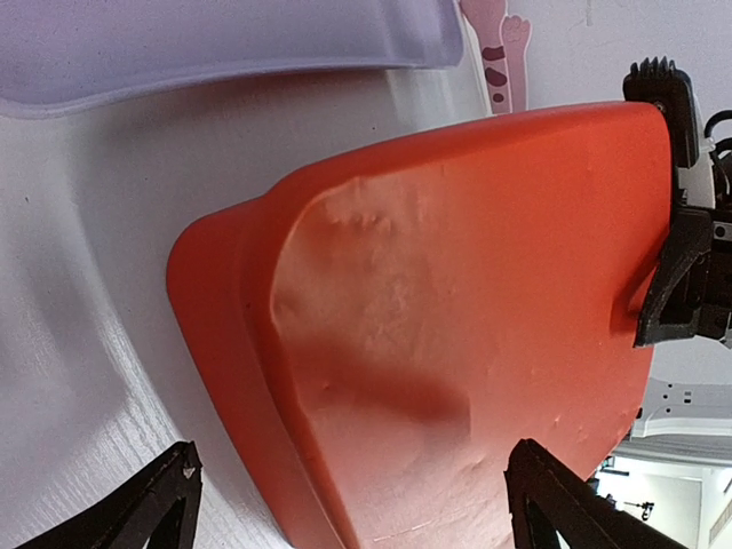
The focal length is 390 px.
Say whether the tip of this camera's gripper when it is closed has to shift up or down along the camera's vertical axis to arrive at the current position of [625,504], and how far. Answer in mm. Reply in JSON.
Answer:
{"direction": "down", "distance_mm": 1492}

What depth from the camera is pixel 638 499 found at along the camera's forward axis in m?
1.743

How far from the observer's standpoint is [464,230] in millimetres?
86

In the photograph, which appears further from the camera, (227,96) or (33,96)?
(227,96)

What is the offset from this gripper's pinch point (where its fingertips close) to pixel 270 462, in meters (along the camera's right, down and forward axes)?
(-0.026, 0.009, 0.018)

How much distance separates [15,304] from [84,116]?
5.8cm

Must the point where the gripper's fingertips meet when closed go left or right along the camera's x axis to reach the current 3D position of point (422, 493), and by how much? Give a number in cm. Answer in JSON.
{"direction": "right", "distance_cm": 2.0}

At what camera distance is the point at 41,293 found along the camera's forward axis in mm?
84

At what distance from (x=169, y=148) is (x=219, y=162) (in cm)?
2.0

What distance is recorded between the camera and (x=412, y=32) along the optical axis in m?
0.220

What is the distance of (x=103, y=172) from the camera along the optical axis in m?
0.097

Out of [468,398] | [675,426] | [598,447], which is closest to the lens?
[468,398]

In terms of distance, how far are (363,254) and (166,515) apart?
0.082m

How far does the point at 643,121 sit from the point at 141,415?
0.212 m

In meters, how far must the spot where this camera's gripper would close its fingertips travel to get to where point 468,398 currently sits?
0.036

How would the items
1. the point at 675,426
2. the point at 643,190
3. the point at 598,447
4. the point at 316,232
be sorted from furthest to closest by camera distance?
the point at 675,426, the point at 598,447, the point at 643,190, the point at 316,232

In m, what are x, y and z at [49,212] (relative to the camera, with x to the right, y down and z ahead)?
(-0.085, -0.016, 0.085)

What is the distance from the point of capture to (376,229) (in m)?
0.073

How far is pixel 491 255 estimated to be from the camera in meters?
0.091

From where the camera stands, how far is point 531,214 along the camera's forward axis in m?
0.096

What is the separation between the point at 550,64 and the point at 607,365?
465 mm

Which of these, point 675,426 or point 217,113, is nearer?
point 217,113

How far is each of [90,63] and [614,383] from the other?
0.784ft

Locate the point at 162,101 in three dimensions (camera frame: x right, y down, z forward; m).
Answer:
(-0.063, -0.055, 0.109)

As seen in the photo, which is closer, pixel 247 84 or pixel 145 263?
pixel 145 263

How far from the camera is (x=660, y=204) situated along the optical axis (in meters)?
0.134

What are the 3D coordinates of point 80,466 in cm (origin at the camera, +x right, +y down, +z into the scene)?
(-8.6, 6.2, 9.0)
